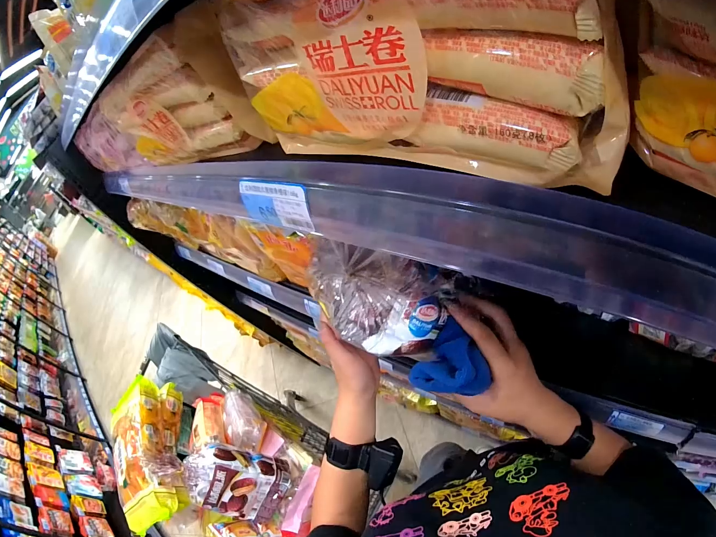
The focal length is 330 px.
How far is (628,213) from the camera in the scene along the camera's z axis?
0.097 m

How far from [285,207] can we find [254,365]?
180.3cm

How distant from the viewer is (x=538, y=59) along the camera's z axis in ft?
0.279

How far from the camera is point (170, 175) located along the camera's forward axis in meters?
0.331

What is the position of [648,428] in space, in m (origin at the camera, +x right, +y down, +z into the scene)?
(0.354, 0.195, 0.255)

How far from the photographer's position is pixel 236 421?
0.635 metres

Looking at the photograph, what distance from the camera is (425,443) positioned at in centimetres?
127.3

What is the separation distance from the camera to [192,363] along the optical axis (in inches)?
37.16

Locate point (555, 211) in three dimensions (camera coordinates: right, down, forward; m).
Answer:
(0.079, -0.024, 0.116)

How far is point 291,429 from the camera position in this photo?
0.900m

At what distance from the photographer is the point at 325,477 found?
35.2cm

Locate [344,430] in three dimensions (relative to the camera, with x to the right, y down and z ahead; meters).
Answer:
(-0.018, 0.189, 0.357)

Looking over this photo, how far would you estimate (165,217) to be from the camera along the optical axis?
56.9 cm
